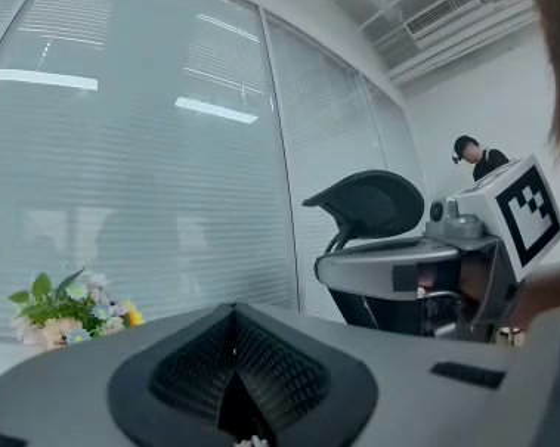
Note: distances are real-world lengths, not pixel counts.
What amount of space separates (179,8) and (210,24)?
0.159m

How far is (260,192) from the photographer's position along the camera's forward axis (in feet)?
2.622

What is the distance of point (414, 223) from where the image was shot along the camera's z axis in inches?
17.52

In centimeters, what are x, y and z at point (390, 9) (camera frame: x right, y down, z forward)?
(133.3, -217.0, 169.3)

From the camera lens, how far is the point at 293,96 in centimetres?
100.7

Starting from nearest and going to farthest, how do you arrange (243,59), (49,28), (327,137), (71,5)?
(49,28) → (71,5) → (243,59) → (327,137)

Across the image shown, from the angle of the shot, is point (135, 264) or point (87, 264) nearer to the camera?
point (87, 264)

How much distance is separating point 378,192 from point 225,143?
20.35 inches

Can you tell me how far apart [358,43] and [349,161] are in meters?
1.577

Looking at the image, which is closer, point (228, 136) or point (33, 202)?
point (33, 202)

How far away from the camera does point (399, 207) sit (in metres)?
0.447

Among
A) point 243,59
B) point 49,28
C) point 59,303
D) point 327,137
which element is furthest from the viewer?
point 327,137

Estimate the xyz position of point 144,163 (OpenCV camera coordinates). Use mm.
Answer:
(-379, -166, 532)

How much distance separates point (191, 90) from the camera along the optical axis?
64.3 centimetres

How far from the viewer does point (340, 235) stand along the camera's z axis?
23.02 inches

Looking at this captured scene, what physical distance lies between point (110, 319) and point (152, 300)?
0.269m

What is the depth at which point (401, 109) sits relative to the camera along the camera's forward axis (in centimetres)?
222.3

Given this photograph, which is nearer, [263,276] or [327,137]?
[263,276]

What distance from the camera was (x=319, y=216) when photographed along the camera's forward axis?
0.985m

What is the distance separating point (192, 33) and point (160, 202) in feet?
2.401

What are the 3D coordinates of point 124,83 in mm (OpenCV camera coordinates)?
(-463, -429, 488)

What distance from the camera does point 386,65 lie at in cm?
214.7

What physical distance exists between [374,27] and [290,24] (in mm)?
1609
